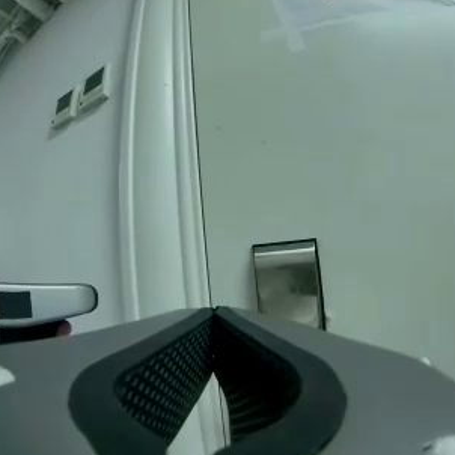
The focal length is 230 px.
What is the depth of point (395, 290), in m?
0.177
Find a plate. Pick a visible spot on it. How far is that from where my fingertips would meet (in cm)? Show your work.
Where the fingertips would meet: at (199, 304), depth ~ 10.7 cm
Plate: at (288, 280), depth ~ 21.5 cm
Ahead = object depth - fingertip depth = 21.5 - 10.7 = 10.8 cm
Right of the fingertips ~ 8.2 cm
Down from the fingertips ~ 3.0 cm
Straight-line distance = sqrt(ahead**2 + right**2 + down**2) = sqrt(10.8**2 + 8.2**2 + 3.0**2) = 13.9 cm
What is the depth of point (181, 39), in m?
0.332
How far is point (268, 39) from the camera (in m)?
0.272
